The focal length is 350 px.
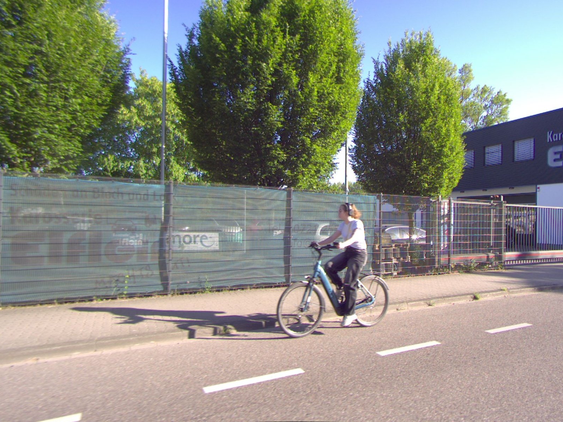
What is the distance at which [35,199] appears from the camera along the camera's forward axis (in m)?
5.83

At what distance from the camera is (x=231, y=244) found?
712 cm

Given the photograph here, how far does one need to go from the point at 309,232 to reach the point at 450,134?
4.81 m

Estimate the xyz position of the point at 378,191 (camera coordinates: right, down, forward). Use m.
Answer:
(2.86, -0.54, 10.05)

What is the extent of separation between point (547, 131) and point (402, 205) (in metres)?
17.5

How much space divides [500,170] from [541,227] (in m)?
4.63

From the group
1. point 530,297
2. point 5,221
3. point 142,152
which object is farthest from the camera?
point 142,152

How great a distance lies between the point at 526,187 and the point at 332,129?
22.2 metres

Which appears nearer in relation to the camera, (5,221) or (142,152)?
(5,221)

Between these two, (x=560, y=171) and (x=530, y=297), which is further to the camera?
(x=560, y=171)

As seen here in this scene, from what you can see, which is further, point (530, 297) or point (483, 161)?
point (483, 161)

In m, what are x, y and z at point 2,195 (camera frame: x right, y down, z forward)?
(-4.36, -0.23, 5.66)

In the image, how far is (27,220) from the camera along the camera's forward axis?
5.79m

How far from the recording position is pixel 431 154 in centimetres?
945

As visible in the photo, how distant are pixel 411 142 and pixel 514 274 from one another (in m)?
4.67

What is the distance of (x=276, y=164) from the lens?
24.6 feet

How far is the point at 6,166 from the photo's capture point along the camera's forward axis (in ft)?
21.4

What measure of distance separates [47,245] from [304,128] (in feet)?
16.6

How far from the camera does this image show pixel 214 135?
775cm

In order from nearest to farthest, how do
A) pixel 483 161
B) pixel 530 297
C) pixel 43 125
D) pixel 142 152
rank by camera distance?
1. pixel 43 125
2. pixel 530 297
3. pixel 483 161
4. pixel 142 152

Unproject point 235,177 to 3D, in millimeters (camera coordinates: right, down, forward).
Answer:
(-1070, -746, 8198)

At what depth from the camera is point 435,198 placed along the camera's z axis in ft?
31.3

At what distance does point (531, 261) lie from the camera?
12202 millimetres
